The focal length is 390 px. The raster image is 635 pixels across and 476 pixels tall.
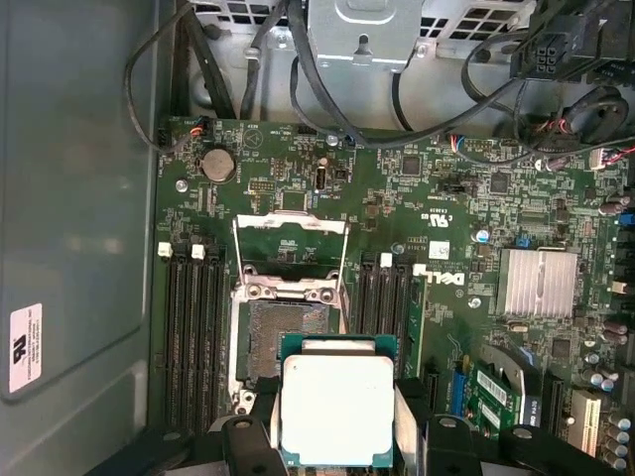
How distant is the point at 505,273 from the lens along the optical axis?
9.96 inches

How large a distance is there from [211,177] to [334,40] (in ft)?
0.389

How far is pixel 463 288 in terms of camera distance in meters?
0.262

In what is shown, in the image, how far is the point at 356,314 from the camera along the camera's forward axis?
25.9 centimetres

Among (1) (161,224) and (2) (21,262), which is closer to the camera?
(2) (21,262)

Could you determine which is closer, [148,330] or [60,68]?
[60,68]

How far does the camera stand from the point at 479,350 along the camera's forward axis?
264mm

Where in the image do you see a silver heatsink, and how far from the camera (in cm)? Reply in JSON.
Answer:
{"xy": [538, 284], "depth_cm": 25.2}

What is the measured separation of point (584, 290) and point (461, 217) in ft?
0.320

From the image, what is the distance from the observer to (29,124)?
14.5 centimetres

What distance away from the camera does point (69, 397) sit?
18.0 cm

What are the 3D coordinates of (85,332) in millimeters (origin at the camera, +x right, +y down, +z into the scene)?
(-113, 44, 190)

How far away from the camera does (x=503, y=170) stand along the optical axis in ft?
0.844

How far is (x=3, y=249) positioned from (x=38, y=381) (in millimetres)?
58

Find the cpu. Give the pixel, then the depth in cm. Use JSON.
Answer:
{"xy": [335, 407], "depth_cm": 14.2}

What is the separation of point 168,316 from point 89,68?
0.151 m

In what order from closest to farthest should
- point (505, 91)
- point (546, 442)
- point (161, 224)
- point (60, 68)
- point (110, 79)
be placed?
point (546, 442) < point (60, 68) < point (110, 79) < point (505, 91) < point (161, 224)

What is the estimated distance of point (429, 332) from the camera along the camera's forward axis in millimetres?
263

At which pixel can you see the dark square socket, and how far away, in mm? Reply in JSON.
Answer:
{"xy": [272, 325], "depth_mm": 257}

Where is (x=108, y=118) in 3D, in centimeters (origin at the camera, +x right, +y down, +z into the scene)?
(-10.7, -6.4, 19.9)
